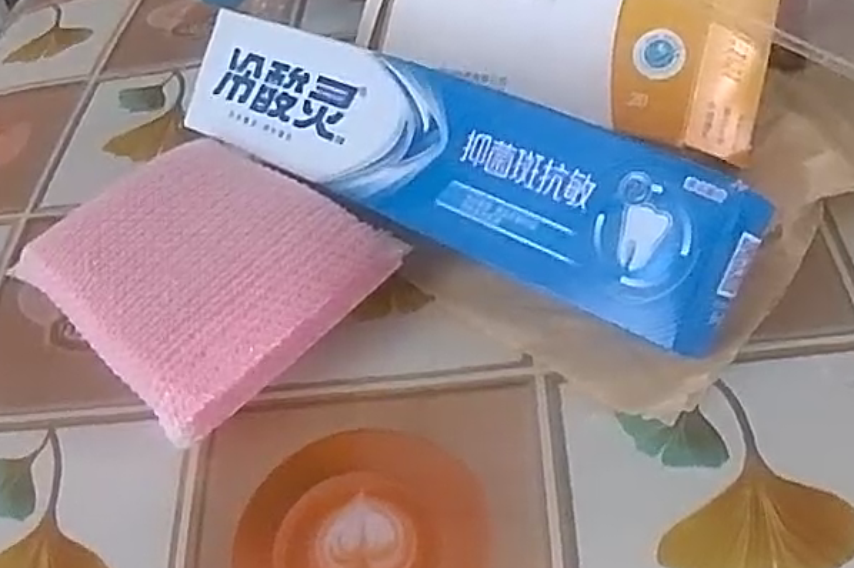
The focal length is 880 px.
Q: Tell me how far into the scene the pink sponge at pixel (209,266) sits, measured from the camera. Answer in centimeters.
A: 24.7
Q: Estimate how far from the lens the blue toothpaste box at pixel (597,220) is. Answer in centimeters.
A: 21.9
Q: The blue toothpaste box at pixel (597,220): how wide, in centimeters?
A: 4.5
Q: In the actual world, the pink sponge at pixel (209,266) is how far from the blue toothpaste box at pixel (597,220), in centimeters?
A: 11.3
